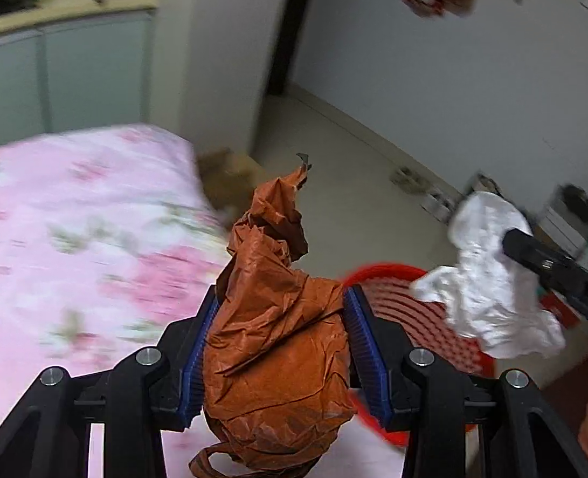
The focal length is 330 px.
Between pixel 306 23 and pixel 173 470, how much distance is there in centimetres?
248.3

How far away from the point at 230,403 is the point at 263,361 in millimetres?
16

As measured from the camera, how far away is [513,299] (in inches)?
7.26

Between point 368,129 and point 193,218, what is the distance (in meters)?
1.994

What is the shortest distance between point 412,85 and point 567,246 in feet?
4.157

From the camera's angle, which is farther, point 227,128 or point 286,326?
point 227,128

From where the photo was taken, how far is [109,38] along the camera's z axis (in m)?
0.789

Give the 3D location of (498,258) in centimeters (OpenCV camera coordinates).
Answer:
(13.6, 1.5, 19.1)

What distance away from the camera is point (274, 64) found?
6.965ft

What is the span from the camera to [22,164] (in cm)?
28.7

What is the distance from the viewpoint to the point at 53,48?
67.4 centimetres

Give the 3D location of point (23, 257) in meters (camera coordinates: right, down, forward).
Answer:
(-0.238, 0.022, 0.222)

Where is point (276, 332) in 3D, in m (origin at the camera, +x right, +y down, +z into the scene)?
(-0.005, 0.026, 0.092)

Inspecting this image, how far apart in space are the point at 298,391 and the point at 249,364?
1.5cm

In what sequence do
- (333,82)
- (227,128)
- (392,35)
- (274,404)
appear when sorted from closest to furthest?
1. (274,404)
2. (227,128)
3. (392,35)
4. (333,82)

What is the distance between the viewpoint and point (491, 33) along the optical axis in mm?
1258

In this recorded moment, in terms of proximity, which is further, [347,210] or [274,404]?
[347,210]

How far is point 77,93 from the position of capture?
840 millimetres

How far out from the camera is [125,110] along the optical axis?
1.033 m

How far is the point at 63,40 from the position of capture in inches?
26.86

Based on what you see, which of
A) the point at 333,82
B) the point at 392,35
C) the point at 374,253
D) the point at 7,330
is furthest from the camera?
the point at 333,82

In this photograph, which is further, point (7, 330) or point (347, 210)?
point (347, 210)

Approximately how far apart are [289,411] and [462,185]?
201.0 centimetres
